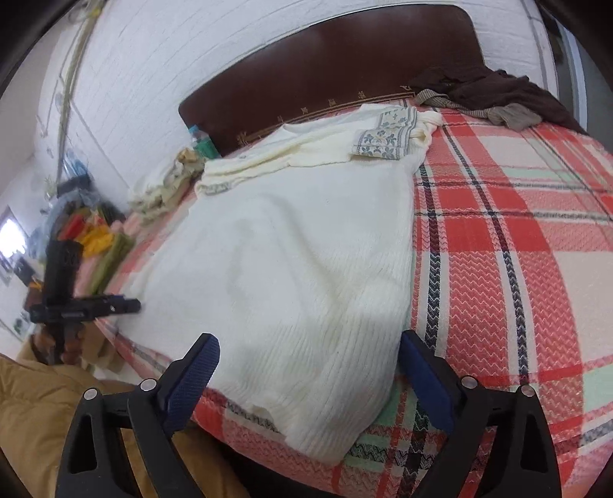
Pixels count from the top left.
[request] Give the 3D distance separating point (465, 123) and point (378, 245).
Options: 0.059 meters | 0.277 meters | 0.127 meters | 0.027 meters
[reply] 0.277 meters
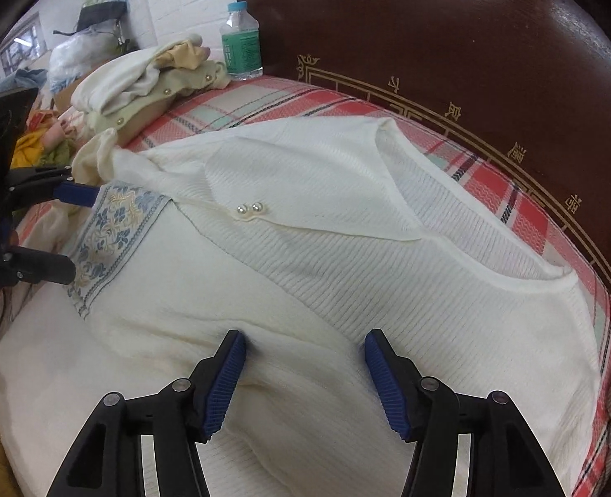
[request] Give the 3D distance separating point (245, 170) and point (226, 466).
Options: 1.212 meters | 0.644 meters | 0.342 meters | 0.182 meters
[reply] 0.182 meters
